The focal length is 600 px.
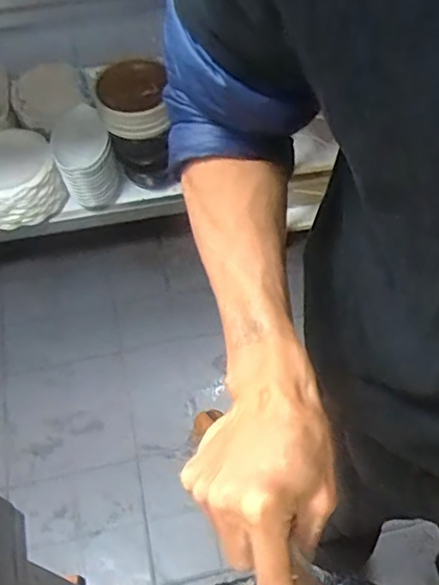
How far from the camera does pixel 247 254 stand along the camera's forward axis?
388 millimetres

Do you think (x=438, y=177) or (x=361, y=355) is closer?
(x=438, y=177)

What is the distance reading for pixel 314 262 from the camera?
49.3 centimetres

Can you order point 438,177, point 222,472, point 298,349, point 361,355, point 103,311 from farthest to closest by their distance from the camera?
1. point 103,311
2. point 361,355
3. point 298,349
4. point 222,472
5. point 438,177

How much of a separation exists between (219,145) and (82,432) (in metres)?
1.214

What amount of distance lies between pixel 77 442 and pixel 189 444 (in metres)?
0.279

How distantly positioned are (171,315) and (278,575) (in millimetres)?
1403

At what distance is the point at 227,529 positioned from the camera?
311 mm

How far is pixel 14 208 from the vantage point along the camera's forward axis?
1576 millimetres

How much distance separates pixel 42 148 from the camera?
162.5 centimetres

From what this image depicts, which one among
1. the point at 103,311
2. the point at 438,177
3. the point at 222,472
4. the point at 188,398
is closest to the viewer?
the point at 438,177

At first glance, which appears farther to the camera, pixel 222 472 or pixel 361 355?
pixel 361 355

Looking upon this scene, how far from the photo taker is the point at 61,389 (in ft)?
5.098

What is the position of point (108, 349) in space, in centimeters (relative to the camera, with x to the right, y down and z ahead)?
(-29.2, 15.3, 161.1)

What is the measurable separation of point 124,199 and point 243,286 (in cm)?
132.3

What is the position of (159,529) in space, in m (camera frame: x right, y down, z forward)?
(-0.138, 0.538, 1.325)

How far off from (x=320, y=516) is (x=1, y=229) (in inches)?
58.40

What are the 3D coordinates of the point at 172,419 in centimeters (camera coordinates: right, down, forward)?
(-11.7, 31.9, 149.2)

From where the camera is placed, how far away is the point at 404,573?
1.197 meters

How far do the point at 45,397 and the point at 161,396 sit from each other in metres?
0.295

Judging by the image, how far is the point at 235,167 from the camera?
400mm

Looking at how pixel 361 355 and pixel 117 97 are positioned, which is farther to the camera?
pixel 117 97

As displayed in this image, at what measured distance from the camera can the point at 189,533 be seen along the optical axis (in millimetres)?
1326
